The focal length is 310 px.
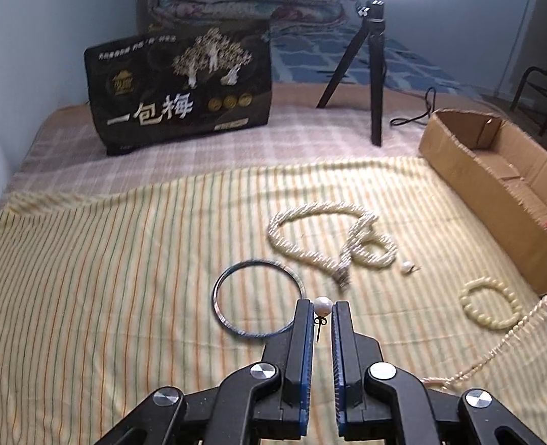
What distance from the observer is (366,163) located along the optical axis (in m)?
0.35

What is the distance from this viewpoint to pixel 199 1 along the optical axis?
843 mm

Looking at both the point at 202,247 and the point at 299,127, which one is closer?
the point at 202,247

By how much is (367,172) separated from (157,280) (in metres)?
0.25

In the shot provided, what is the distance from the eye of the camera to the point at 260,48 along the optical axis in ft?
1.16

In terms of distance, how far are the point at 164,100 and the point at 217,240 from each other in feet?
0.67

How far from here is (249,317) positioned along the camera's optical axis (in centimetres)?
21.9

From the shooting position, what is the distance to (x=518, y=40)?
1.36 meters

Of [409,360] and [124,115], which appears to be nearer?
[409,360]

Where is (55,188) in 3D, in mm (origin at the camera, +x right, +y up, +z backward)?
(-275, 43, -319)

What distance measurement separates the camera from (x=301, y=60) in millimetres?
727

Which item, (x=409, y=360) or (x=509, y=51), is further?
(x=509, y=51)

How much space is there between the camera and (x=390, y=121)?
1.473 feet

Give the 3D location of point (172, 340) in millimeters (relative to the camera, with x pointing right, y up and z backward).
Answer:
(-74, -82, -203)

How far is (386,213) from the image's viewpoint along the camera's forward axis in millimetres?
298

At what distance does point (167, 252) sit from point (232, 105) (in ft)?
0.71

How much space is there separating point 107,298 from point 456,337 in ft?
0.91
